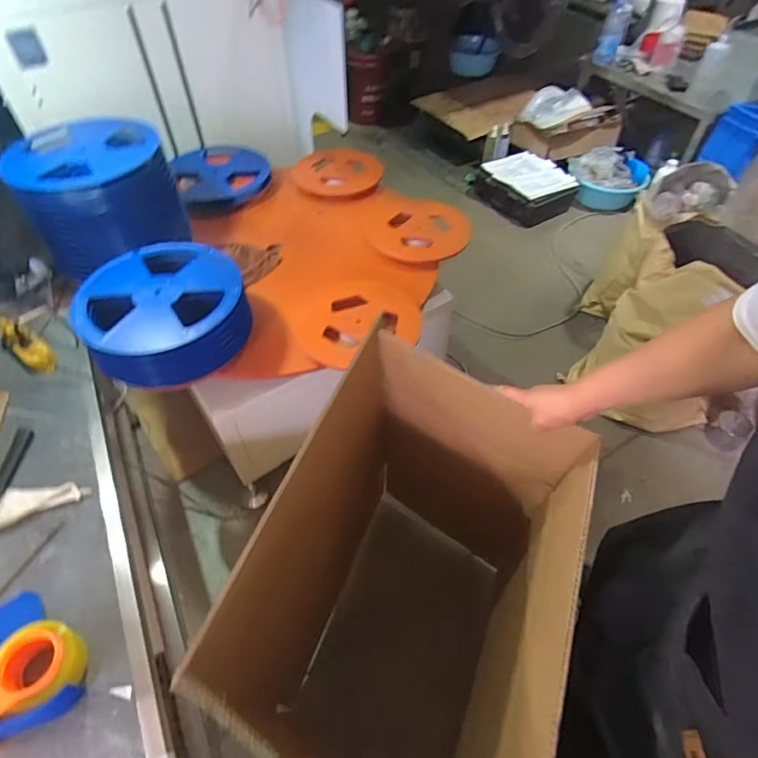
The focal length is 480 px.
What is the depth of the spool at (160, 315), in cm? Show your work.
Edges: (69, 316), (253, 316)
Actual size ≈ 36.2 cm
Size in pixels = 253 - 69 = 184 px
Depth = focal length · actual size / size in pixels = 480 · 36.2 / 184 = 94.4 cm
